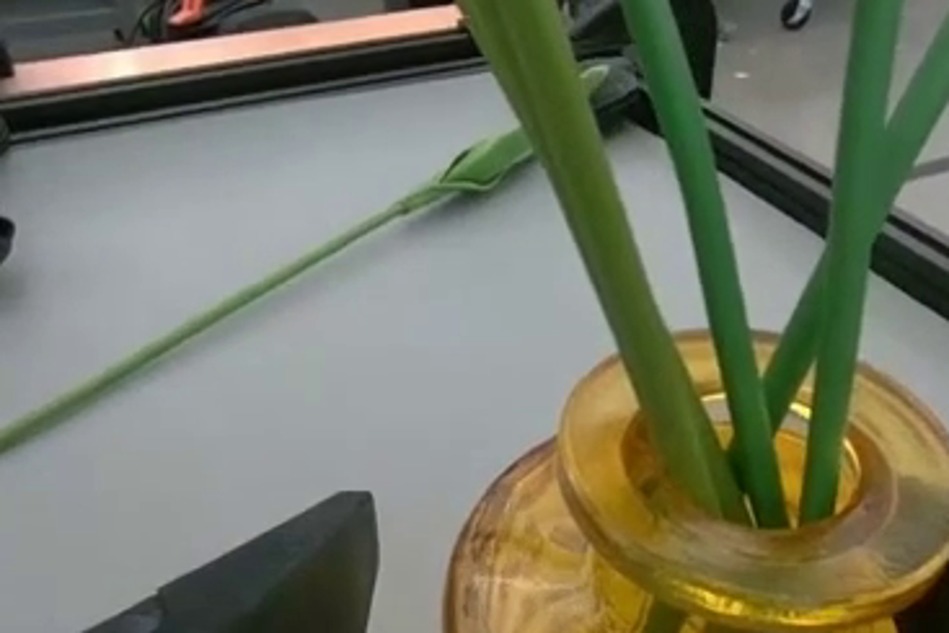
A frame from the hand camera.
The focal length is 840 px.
Question: Determine whether the vase at 709,611 is within 4 centimeters of the end-effector fingertips. Write 1 for yes and 0 for no.
Answer: 1

